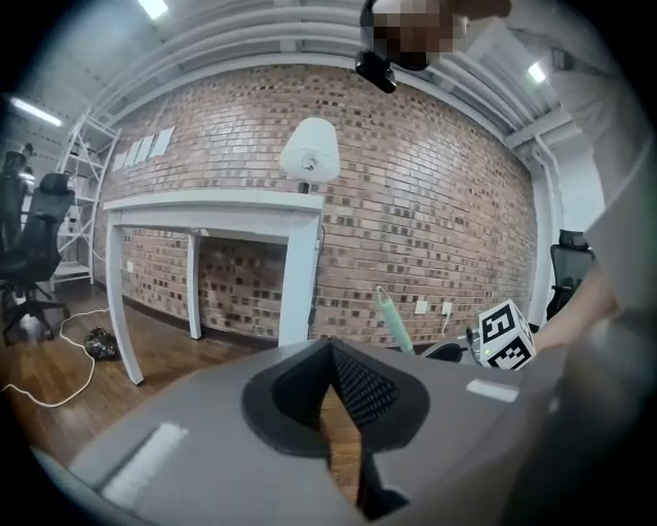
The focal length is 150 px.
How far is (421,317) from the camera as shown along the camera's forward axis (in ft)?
3.159

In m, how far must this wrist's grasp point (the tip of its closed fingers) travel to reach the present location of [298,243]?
0.202

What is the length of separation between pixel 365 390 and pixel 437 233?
118.3 centimetres

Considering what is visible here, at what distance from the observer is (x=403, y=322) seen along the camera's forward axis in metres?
0.953

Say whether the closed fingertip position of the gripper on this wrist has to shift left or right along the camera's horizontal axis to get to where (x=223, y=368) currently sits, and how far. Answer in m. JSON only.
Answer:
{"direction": "left", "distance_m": 0.059}

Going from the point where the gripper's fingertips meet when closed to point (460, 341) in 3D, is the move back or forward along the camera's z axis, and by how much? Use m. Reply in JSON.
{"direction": "forward", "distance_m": 0.090}

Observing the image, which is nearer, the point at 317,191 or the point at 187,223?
the point at 187,223

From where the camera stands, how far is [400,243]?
0.922m

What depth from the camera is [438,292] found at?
965 millimetres

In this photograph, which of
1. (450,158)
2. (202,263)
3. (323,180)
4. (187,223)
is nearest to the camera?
(187,223)

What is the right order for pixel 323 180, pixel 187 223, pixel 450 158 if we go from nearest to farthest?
1. pixel 187 223
2. pixel 323 180
3. pixel 450 158

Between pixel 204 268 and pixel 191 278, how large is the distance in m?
0.106

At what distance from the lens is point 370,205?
89.4 centimetres

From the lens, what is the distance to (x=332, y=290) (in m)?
0.903

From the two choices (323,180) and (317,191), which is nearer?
(323,180)

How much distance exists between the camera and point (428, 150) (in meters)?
0.902

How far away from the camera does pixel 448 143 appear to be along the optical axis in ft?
2.990

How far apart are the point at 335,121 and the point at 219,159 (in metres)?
0.828

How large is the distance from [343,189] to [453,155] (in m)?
1.053

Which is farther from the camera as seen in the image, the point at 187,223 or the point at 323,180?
the point at 323,180

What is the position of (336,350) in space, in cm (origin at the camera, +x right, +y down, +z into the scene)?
(0.6, 5.9, 9.6)

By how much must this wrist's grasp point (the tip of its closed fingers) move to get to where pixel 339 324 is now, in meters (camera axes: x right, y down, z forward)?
(0.065, 0.329, 0.807)

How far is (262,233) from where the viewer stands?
27.9 cm

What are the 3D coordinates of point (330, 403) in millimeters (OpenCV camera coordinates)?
(11, 644, 562)

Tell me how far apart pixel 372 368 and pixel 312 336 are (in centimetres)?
94.5

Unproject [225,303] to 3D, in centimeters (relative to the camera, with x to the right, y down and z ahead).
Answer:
(-64.4, 26.0, 85.6)

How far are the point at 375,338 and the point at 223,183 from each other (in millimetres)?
1414
